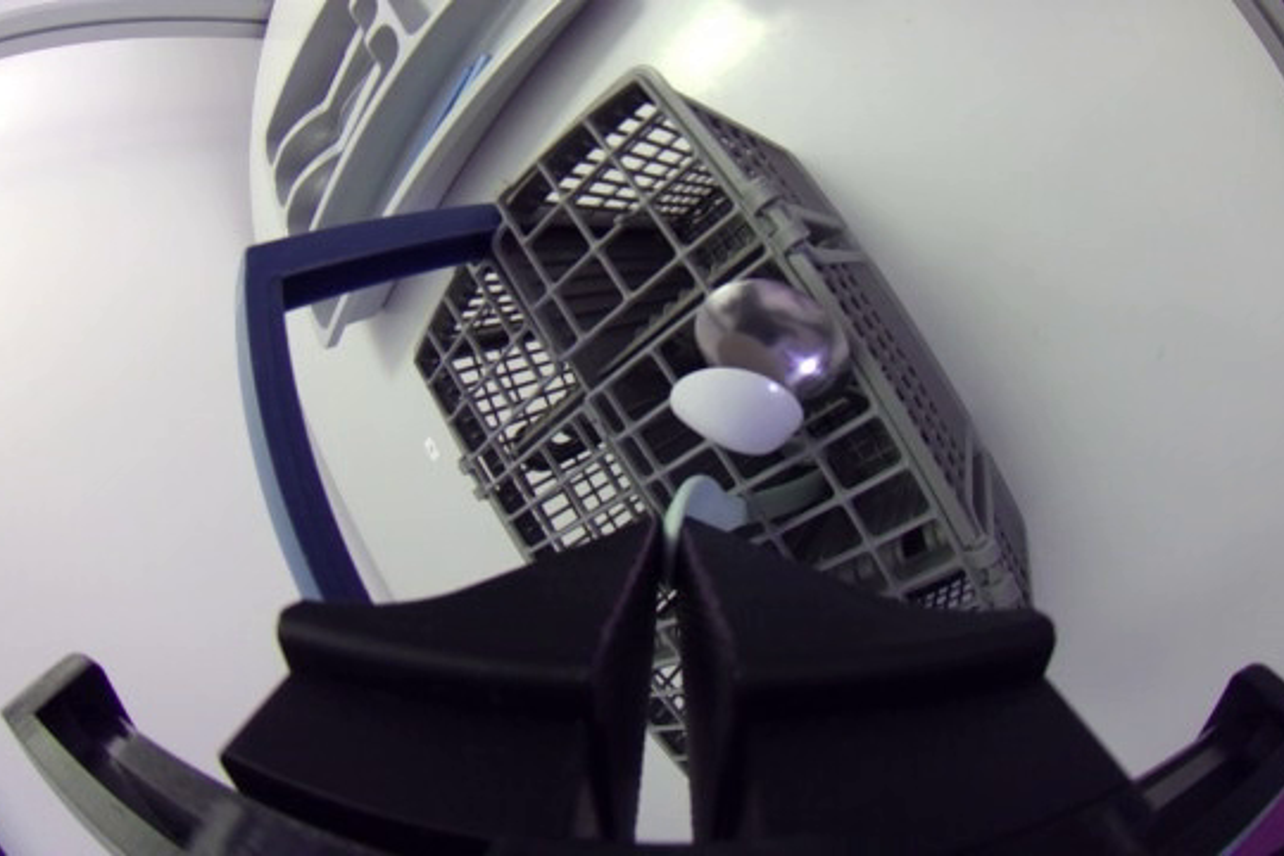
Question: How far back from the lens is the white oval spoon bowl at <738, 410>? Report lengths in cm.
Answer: 10.7 centimetres

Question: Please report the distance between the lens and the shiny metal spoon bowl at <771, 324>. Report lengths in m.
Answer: 0.105 metres

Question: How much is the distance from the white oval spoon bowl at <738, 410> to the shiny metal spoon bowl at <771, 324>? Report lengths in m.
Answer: 0.018 metres

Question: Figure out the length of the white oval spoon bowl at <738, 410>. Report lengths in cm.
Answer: 2.6 centimetres

